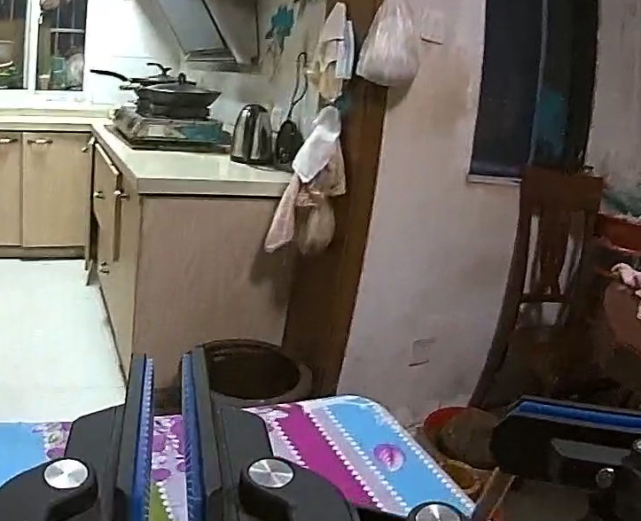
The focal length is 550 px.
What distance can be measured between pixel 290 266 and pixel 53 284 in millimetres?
1414

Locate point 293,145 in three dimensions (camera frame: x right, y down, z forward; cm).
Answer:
(-8.1, -37.5, 177.6)

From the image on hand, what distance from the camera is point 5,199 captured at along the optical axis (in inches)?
100.46

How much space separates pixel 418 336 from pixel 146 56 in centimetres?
230.5

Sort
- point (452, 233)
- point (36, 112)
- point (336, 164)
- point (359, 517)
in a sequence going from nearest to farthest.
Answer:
point (359, 517) → point (336, 164) → point (452, 233) → point (36, 112)

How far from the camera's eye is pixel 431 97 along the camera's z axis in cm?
147.5

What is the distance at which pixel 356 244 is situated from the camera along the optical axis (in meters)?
1.522

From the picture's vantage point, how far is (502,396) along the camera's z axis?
1957 mm

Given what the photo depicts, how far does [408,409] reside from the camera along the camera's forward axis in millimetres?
1891

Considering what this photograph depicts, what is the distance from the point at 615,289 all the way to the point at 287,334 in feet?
3.524

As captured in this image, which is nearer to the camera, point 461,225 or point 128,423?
point 128,423

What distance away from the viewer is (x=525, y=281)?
1.910 meters

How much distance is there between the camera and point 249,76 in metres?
2.111

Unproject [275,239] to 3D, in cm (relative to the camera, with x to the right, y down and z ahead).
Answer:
(-12.9, -5.9, 156.2)

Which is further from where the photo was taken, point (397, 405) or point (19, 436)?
point (397, 405)

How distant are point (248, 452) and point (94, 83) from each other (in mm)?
3422

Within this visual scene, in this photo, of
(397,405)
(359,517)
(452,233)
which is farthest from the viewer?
(397,405)

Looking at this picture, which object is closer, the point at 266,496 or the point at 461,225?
the point at 266,496

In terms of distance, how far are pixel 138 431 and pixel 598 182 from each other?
208.3 centimetres

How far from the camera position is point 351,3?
4.604ft

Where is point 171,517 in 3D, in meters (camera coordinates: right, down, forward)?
(-0.117, 0.228, 0.430)

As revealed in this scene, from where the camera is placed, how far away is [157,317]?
1.630 metres

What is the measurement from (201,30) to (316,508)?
7.972 feet
